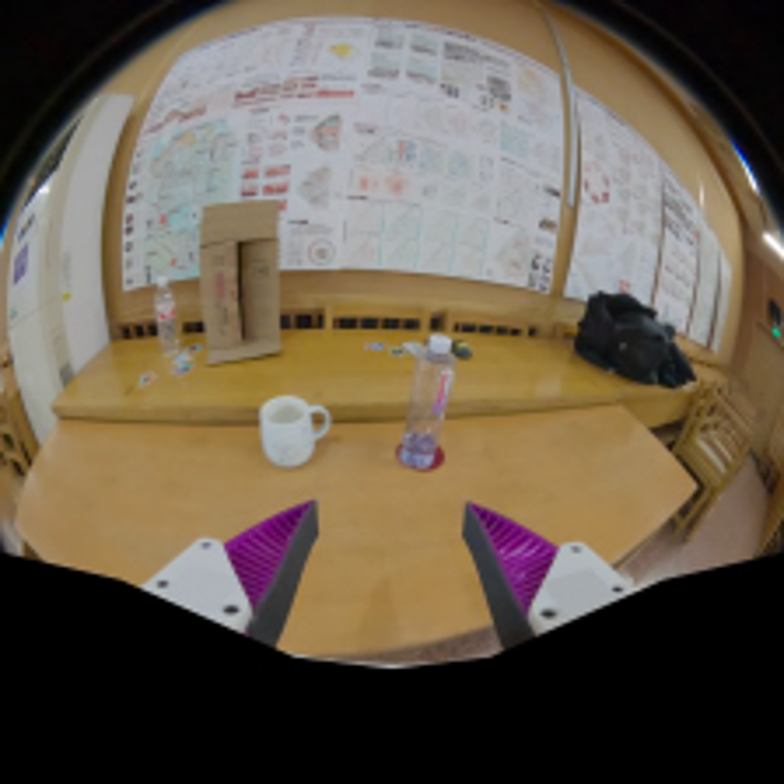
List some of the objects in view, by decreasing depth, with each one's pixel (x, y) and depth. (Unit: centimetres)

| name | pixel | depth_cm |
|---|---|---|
| wooden chair | [498, 323] | 113.1 |
| wooden chair | [369, 313] | 100.6 |
| black backpack | [621, 334] | 83.6 |
| brown cardboard box | [239, 271] | 71.6 |
| clear plastic bottle | [162, 292] | 62.4 |
| white mug | [288, 442] | 46.1 |
| clear plastic bottle | [435, 369] | 43.0 |

